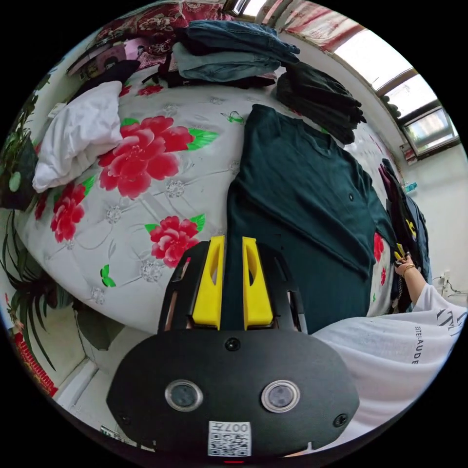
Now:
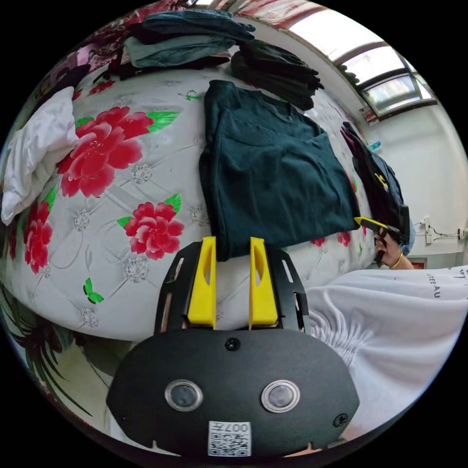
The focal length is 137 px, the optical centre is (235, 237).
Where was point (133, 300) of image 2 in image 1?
[141, 295]
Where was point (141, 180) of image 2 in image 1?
[173, 194]
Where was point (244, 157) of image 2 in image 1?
[274, 189]
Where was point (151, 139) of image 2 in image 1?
[189, 157]
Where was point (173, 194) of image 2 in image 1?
[199, 214]
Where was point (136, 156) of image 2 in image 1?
[173, 171]
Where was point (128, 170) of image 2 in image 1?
[163, 182]
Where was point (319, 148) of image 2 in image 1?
[353, 186]
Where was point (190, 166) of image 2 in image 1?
[220, 191]
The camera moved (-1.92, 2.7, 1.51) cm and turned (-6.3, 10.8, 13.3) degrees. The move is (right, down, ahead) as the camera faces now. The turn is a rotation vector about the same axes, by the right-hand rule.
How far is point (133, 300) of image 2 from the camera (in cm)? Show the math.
In image 1: (141, 295)
Lens distortion: too large to triangulate
Estimated depth ≈ 17.6 cm
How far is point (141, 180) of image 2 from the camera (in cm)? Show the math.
In image 1: (173, 194)
Lens distortion: too large to triangulate
Estimated depth ≈ 20.3 cm
